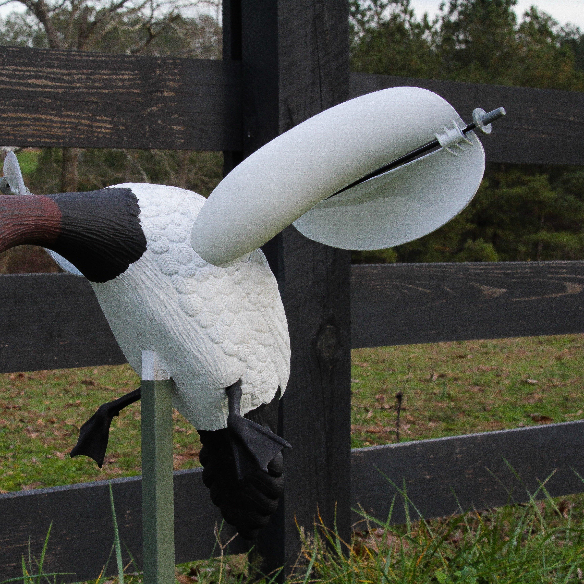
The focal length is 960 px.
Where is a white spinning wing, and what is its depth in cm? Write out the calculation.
Position in the image: (337, 166)
Edge pixels: (193, 227), (476, 140)
Apparent size = sqrt((476 - 193)**2 + (227 - 140)**2) = 296 px
Physical size ~ 26.6 cm
Distance = focal length * physical size / apparent size = 960 * 26.6 / 296 = 86.3 cm
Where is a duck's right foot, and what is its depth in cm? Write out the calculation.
Position in the image: (102, 428)
Edge pixels: (72, 457), (137, 388)
Apparent size = sqrt((137 - 72)**2 + (457 - 388)**2) = 95 px
Physical size ~ 10.0 cm
Distance = focal length * physical size / apparent size = 960 * 10.0 / 95 = 101.1 cm
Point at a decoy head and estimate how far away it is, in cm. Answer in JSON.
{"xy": [31, 223], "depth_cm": 81.8}
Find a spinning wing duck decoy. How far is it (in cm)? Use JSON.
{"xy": [222, 267], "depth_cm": 89.8}
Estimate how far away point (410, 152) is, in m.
0.89
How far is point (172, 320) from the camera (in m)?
0.87
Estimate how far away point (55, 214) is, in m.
0.83
